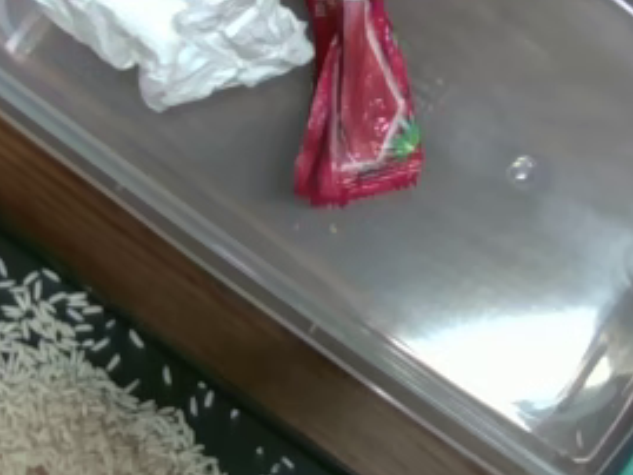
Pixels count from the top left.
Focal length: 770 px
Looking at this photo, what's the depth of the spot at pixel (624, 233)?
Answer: In this image, the depth of the spot at pixel (624, 233) is roughly 288 millimetres.
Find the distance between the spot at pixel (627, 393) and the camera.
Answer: Measured from the camera, the spot at pixel (627, 393) is 280 millimetres away.
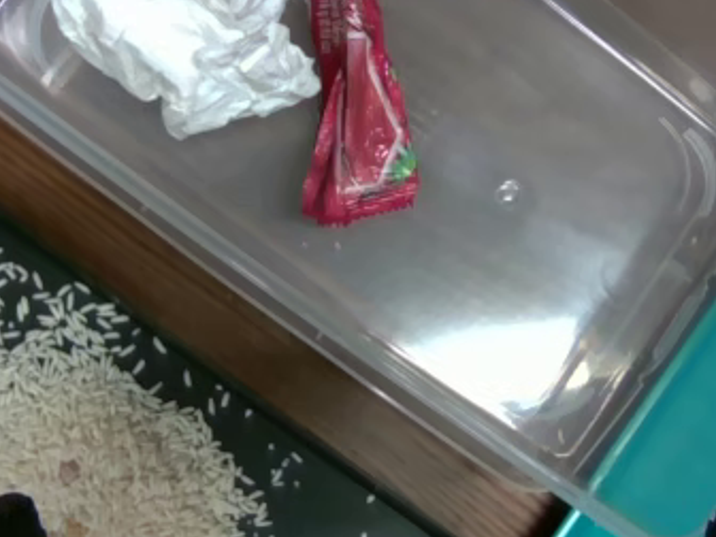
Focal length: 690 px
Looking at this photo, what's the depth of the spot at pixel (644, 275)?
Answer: In this image, the depth of the spot at pixel (644, 275) is roughly 294 millimetres.
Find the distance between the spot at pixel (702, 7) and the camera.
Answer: Measured from the camera, the spot at pixel (702, 7) is 258 millimetres away.
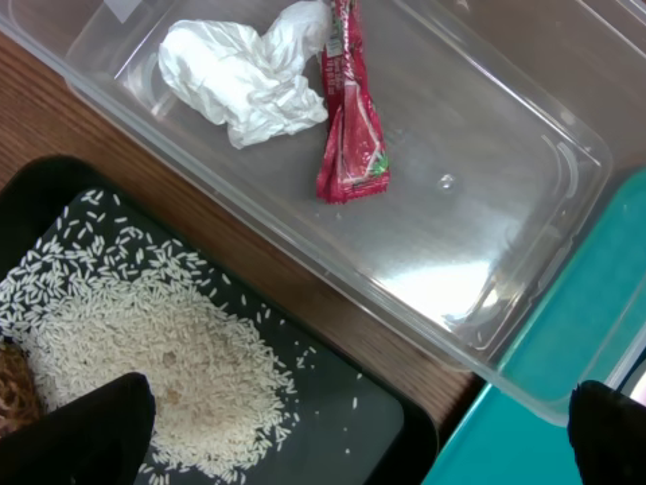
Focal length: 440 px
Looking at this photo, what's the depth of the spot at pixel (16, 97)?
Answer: In this image, the depth of the spot at pixel (16, 97) is roughly 280 millimetres.
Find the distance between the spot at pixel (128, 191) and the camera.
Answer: Measured from the camera, the spot at pixel (128, 191) is 278 millimetres away.
